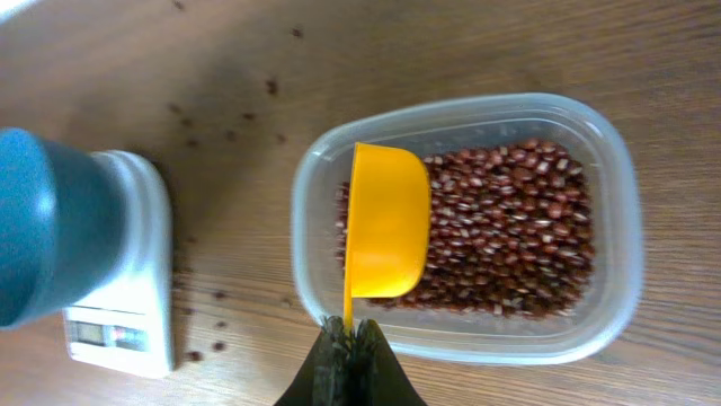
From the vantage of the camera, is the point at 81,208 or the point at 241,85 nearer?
the point at 81,208

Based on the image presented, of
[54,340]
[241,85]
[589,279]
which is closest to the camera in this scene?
[589,279]

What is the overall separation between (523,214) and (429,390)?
0.136 meters

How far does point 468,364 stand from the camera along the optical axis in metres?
0.231

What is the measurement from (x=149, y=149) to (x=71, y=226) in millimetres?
135

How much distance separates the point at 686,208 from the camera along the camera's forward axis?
0.189 metres

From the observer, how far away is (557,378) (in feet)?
0.688

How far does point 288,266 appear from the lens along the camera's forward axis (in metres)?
0.300

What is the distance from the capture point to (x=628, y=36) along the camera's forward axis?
8.10 inches

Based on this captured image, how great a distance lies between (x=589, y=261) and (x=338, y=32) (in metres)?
0.242

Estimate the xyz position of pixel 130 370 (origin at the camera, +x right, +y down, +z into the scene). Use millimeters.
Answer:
(-225, 167, 359)

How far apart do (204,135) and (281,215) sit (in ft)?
0.407

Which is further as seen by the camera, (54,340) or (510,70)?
(54,340)

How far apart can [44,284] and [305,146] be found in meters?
0.223

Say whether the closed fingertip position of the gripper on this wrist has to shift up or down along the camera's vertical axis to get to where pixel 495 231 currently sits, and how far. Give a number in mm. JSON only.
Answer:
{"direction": "up", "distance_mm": 20}

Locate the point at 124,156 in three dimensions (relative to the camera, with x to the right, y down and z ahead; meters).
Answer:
(-0.233, -0.046, 0.364)

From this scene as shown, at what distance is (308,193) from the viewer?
20.9 cm

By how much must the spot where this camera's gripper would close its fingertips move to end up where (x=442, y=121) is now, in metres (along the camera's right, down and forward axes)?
(0.042, -0.075, 0.085)

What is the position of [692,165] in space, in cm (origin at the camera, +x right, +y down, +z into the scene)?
(17.5, -1.9, 18.9)

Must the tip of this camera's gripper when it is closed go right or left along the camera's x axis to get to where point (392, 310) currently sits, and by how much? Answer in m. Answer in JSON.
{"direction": "right", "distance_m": 0.020}

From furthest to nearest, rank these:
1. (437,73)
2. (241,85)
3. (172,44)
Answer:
(172,44)
(241,85)
(437,73)

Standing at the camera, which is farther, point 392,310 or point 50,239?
point 50,239

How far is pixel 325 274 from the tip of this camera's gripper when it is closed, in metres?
0.120

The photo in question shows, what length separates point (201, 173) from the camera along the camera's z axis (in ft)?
1.160

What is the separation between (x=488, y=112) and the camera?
0.552 ft

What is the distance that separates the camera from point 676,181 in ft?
0.628

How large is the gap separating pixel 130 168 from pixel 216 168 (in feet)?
0.290
